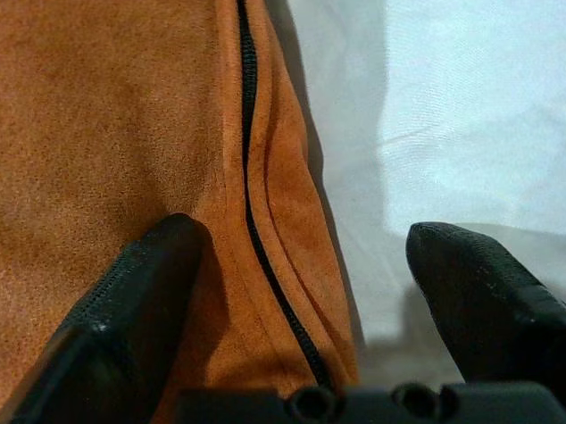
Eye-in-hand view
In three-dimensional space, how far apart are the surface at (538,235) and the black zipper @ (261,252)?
Around 0.088 m

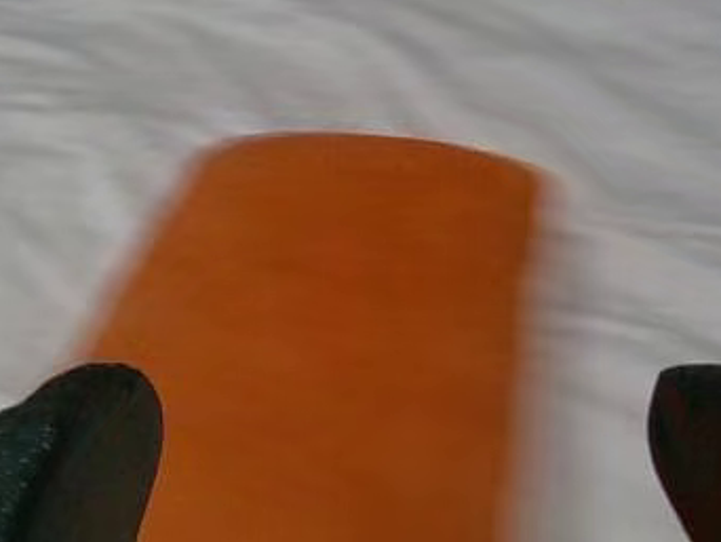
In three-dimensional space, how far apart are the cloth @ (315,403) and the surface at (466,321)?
Around 0.089 m

